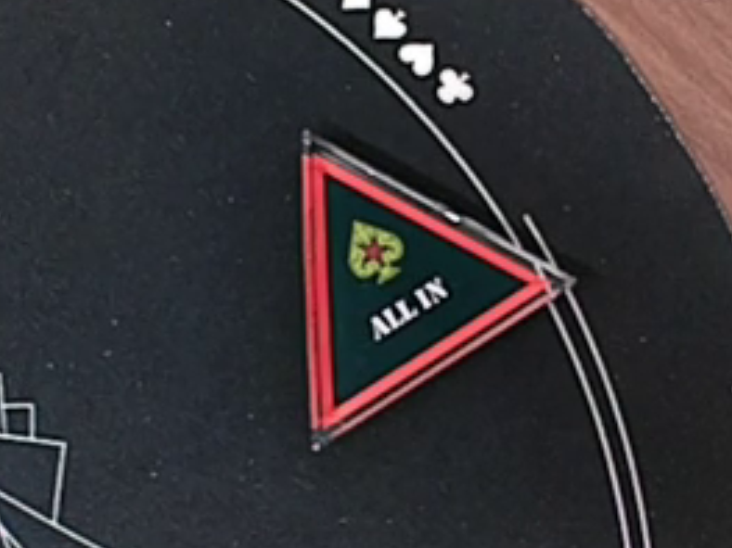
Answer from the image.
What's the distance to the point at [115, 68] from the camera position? approx. 8.4 inches
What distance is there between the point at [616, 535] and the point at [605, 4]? approx. 5.3 inches
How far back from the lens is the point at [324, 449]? approx. 8.1 inches
